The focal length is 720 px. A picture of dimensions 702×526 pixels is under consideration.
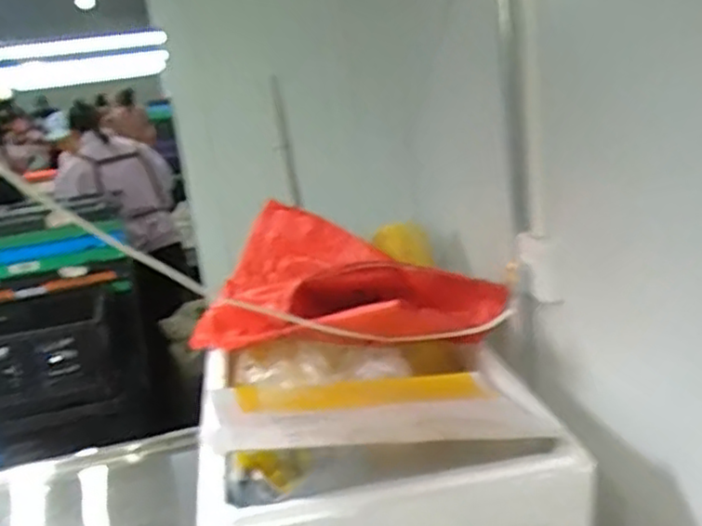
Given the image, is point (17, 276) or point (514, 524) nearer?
point (514, 524)

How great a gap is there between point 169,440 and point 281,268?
1.645 feet

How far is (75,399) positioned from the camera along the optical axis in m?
1.808

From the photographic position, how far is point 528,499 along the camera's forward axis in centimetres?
77.9

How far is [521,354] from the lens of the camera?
1.098 meters

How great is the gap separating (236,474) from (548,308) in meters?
0.490

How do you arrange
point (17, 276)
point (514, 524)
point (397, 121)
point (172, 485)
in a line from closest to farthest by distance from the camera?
1. point (514, 524)
2. point (172, 485)
3. point (397, 121)
4. point (17, 276)

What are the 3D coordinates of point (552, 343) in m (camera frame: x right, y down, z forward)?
(0.291, 0.116, 1.040)

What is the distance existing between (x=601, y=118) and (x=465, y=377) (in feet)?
1.285

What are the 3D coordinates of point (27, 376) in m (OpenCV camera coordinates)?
(-0.819, 0.288, 1.808)

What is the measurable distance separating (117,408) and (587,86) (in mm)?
1419

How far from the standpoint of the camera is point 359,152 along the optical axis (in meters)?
1.585

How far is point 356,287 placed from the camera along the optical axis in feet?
3.607

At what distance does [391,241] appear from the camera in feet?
4.199

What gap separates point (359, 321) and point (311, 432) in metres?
0.240

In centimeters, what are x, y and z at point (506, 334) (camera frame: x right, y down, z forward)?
(23.6, 10.8, 109.5)

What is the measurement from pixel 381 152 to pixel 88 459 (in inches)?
35.48

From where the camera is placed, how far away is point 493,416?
883 mm

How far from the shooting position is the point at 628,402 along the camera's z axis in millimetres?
903

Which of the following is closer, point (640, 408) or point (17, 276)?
point (640, 408)

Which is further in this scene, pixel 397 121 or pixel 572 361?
pixel 397 121

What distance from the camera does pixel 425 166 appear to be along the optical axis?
5.455 feet

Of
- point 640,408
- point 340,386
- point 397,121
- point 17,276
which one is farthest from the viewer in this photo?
point 17,276
